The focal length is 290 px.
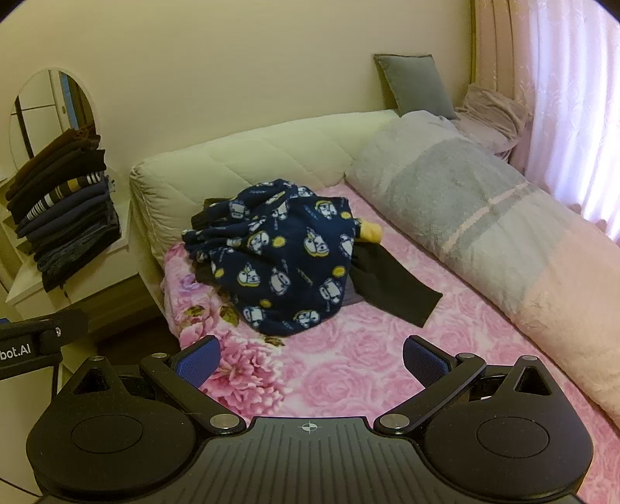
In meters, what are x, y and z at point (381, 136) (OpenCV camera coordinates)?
(0.286, -0.555, 1.104)

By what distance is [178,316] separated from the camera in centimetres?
71.9

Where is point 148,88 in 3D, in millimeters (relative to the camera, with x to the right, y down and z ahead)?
(-618, -680, 807)

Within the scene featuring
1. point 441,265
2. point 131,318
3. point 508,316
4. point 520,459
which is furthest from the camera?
point 131,318

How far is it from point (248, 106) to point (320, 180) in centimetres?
44.3

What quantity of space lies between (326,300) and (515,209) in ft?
2.366

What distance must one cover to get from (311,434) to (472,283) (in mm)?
789

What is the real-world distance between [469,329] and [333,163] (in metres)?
0.854

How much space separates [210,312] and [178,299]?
0.436 ft

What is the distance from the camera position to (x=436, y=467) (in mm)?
42

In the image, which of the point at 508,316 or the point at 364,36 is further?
the point at 364,36

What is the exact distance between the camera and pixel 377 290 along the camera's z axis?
71.9 cm

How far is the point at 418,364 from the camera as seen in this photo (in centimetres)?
11.0

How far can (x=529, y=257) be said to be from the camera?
65.1 cm

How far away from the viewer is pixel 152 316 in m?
1.367

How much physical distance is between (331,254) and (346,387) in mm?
299

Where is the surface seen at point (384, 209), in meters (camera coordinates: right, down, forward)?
(0.255, -0.215, 1.000)

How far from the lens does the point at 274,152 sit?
105.0cm

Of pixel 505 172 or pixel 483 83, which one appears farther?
pixel 483 83

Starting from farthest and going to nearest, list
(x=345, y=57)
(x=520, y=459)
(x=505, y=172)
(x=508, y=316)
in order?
(x=345, y=57) > (x=505, y=172) > (x=508, y=316) > (x=520, y=459)

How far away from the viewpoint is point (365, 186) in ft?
3.551

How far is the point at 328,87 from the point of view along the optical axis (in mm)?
1167

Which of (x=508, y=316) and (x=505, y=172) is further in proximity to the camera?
(x=505, y=172)
